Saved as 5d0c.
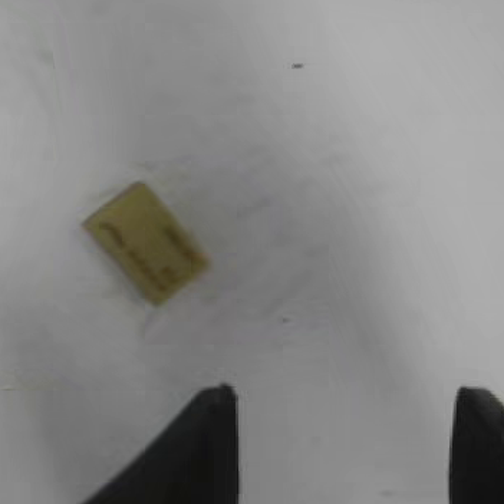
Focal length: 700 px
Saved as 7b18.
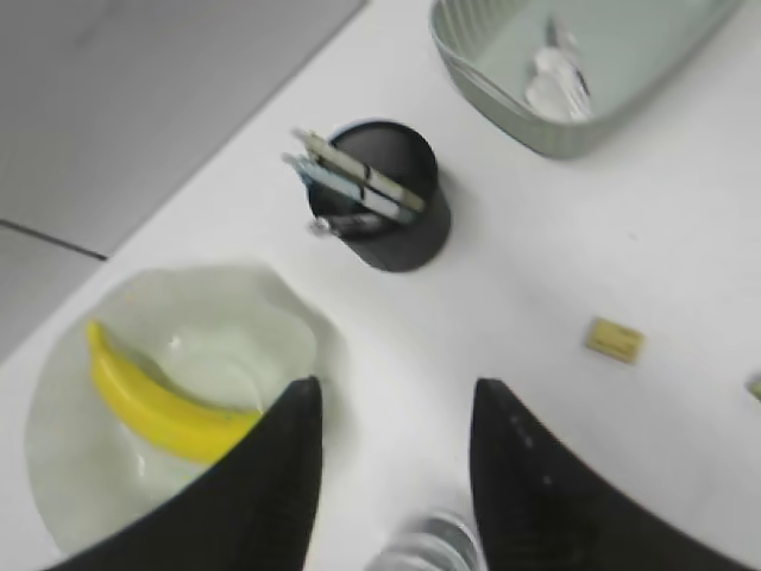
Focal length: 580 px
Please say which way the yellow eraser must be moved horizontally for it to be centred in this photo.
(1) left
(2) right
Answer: 1
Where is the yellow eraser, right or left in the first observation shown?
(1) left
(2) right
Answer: 1
